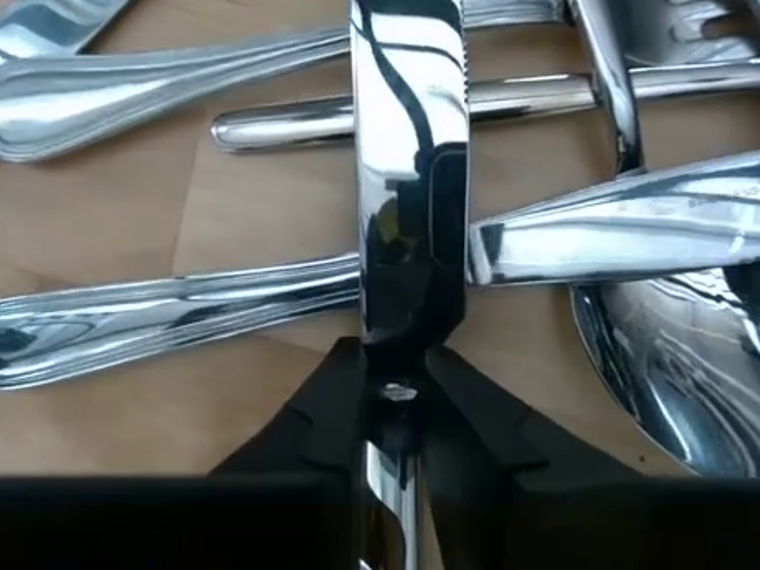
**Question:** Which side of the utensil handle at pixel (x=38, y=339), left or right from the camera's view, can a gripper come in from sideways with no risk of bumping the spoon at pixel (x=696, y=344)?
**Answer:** Left

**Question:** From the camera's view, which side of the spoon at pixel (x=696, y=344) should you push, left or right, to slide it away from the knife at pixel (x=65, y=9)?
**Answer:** Left

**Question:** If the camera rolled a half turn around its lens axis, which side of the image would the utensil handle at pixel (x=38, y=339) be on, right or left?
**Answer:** Right

